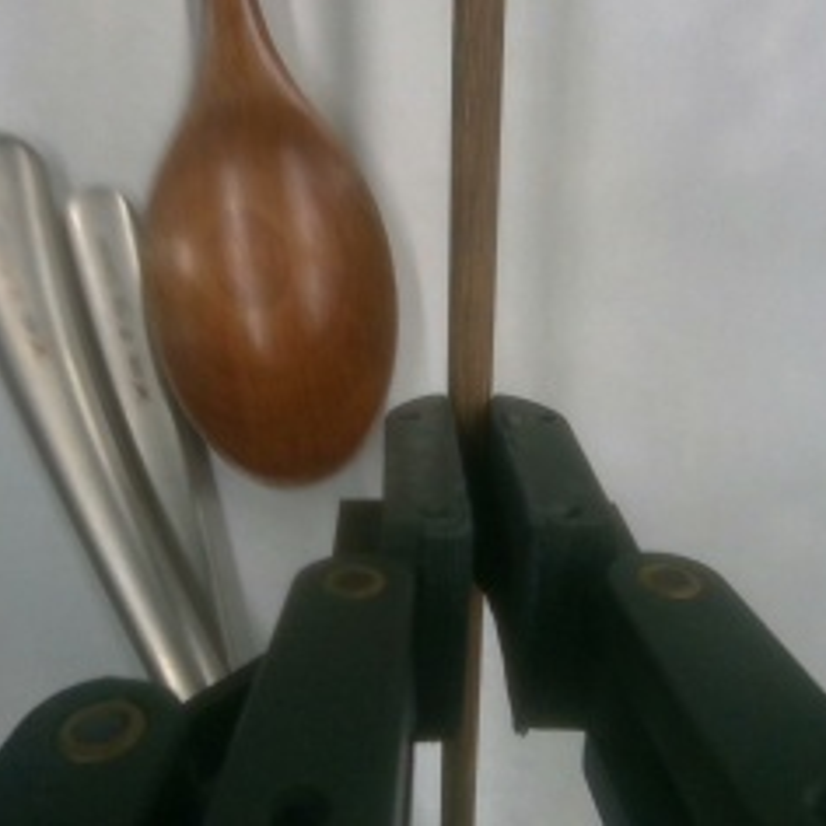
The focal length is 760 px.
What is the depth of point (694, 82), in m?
0.151
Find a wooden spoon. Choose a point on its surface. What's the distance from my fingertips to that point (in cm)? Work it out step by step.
Where the fingertips would meet: pixel (461, 451), depth ≈ 11.2 cm
Wooden spoon: pixel (271, 292), depth ≈ 11.4 cm
Ahead = object depth − fingertip depth = 11.4 − 11.2 = 0.2 cm
Right of the fingertips ≈ -2.8 cm
Down from the fingertips ≈ -2.4 cm
Distance = √(ahead² + right² + down²) = √(0.2² + (-2.8)² + (-2.4)²) = 3.7 cm
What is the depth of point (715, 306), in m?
0.153
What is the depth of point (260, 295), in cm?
11.4
